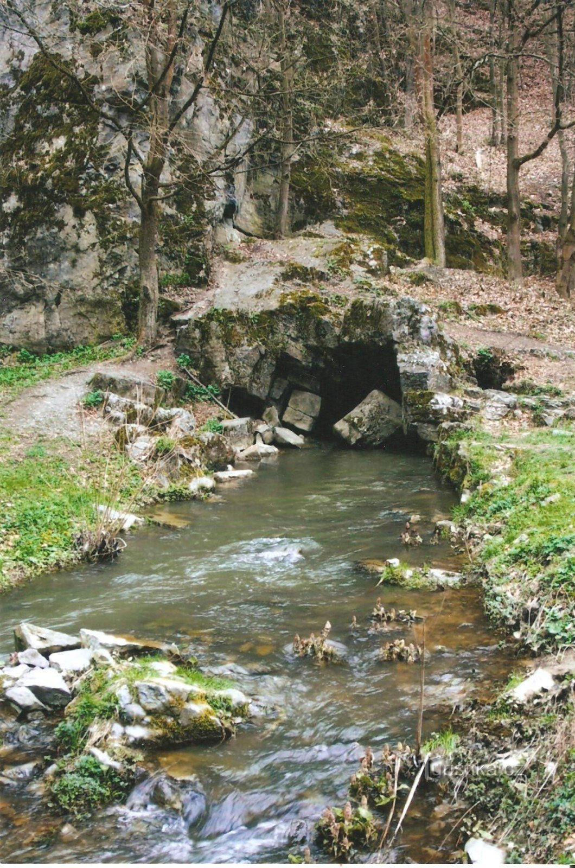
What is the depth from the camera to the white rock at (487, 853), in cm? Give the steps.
Opposite edges: (464, 849), (505, 854)
Physical size parallel to the image plane ≈ 20.2 cm
Size in the image = sqrt((505 - 464)^2 + (854 - 849)^2) = 41 px
Focal length ≈ 640 px
Distance = focal length * physical size / size in the image = 640 * 20.2 / 41 = 315.3 cm
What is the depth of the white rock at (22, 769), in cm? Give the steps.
Opposite edges: (0, 774), (39, 765)
Physical size parallel to the image plane ≈ 26.5 cm
Size in the image = sqrt((39 - 0)^2 + (774 - 765)^2) = 40 px
Distance = focal length * physical size / size in the image = 640 * 26.5 / 40 = 424.0 cm
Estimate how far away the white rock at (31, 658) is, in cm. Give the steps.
Opposite edges: (17, 657), (48, 661)
Physical size parallel to the image plane ≈ 25.6 cm
Size in the image = sqrt((48 - 17)^2 + (661 - 657)^2) = 31 px
Distance = focal length * physical size / size in the image = 640 * 25.6 / 31 = 528.5 cm
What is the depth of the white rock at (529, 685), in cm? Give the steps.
Opposite edges: (513, 700), (549, 671)
Physical size parallel to the image plane ≈ 30.5 cm
Size in the image = sqrt((549 - 513)^2 + (700 - 671)^2) = 46 px
Distance = focal length * physical size / size in the image = 640 * 30.5 / 46 = 424.3 cm
